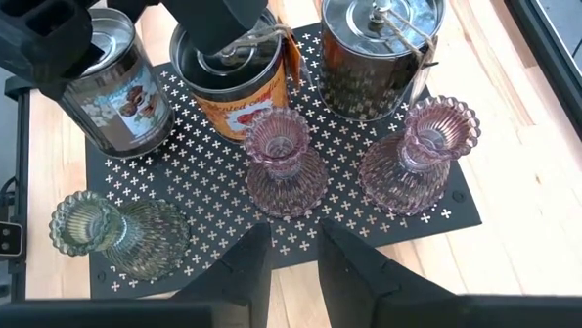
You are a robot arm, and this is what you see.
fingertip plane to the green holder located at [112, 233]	7.6 cm
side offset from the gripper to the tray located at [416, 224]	10.6 cm to the right
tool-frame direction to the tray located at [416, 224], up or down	down
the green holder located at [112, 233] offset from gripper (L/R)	10.7 cm to the left
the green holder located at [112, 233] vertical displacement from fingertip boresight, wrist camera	4.6 cm down
